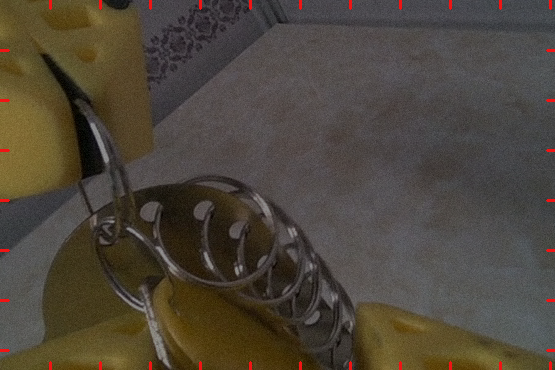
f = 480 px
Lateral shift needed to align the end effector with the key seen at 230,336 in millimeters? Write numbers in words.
Left: seven millimetres.

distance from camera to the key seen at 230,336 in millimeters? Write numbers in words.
Eighty-five millimetres.

